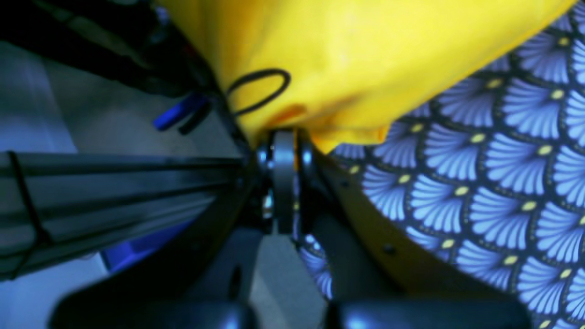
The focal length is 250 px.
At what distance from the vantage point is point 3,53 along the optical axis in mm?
1221

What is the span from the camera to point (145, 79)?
0.977 m

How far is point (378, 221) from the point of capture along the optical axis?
0.223 feet

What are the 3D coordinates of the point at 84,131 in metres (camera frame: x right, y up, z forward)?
(-1.034, 0.166, 1.230)

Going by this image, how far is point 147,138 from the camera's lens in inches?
43.61

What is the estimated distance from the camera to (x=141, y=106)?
3.652ft

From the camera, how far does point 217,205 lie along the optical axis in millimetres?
75

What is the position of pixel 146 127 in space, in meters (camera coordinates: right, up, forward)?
(-0.649, 0.167, 1.106)

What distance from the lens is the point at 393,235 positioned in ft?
0.208

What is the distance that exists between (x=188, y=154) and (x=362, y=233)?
1080mm

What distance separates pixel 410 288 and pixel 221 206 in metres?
0.052

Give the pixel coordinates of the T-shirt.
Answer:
(365, 54)

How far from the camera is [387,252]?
0.058 m

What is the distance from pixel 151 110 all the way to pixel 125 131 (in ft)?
0.575
